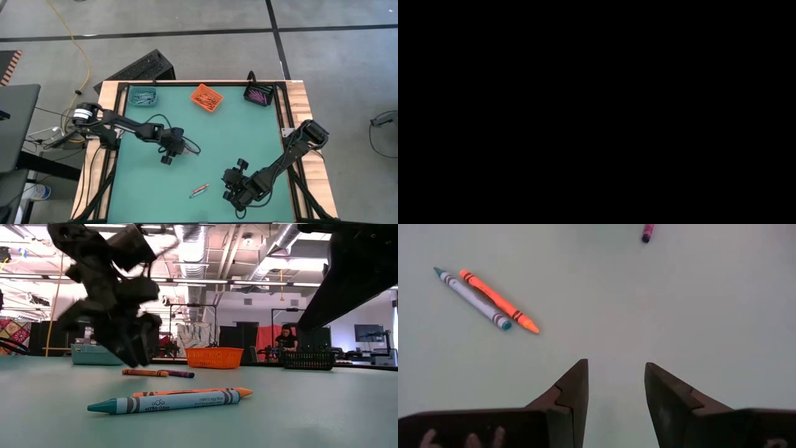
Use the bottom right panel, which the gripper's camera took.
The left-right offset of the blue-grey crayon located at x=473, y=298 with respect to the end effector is 11.9 centimeters left.
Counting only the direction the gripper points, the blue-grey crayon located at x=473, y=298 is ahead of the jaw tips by 7.6 centimeters.
